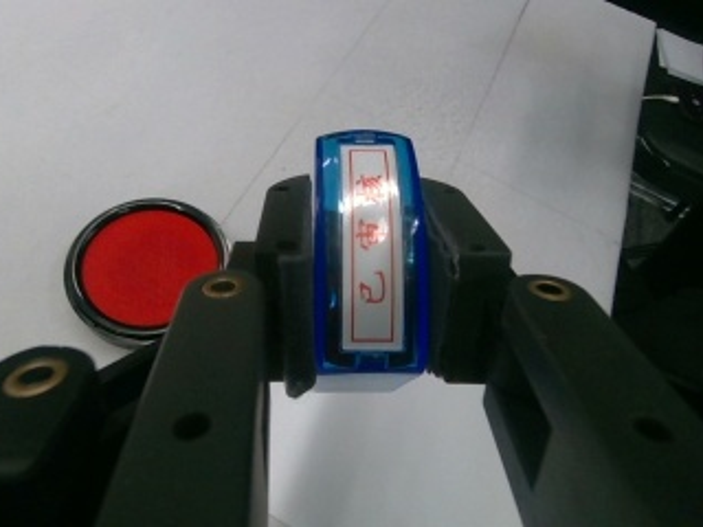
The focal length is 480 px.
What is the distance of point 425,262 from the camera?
84mm

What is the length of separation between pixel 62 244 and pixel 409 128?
198mm

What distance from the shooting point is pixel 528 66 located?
34.5 centimetres

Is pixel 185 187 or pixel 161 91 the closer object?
pixel 185 187

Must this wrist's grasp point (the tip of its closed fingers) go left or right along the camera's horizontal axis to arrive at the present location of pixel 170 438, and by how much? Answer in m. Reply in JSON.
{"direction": "left", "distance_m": 0.018}

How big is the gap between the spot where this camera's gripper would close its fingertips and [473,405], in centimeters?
13.9

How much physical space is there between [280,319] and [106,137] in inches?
8.14

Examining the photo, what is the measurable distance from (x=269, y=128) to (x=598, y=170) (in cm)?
20.9

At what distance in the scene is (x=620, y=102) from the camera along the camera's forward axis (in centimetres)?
35.0

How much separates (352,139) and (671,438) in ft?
0.20

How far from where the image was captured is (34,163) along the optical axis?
0.22m

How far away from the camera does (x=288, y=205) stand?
0.09 m

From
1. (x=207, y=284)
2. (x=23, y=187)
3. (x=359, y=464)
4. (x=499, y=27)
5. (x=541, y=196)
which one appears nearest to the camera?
(x=207, y=284)

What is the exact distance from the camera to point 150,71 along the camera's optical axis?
263 millimetres

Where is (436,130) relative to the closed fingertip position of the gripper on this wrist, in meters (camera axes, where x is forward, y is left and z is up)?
(0.186, -0.052, 0.076)

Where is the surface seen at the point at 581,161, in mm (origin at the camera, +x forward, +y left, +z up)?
(311, -146, 65)

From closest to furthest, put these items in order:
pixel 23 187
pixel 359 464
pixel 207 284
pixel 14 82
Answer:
pixel 207 284
pixel 359 464
pixel 23 187
pixel 14 82

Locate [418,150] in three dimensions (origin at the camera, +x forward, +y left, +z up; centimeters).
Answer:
(28.2, -3.9, 6.6)

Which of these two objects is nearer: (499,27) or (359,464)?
(359,464)

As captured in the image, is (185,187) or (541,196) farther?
(541,196)

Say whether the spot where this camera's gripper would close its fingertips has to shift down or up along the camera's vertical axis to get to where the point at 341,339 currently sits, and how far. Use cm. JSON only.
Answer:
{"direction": "down", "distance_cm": 1.8}

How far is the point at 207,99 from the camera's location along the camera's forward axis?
0.26 m

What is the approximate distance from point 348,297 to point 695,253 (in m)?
0.40

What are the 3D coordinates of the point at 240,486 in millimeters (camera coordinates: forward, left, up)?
(44, 11, -21)

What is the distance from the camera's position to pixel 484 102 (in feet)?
1.04

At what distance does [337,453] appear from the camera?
192 mm

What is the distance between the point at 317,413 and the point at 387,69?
22.3 cm
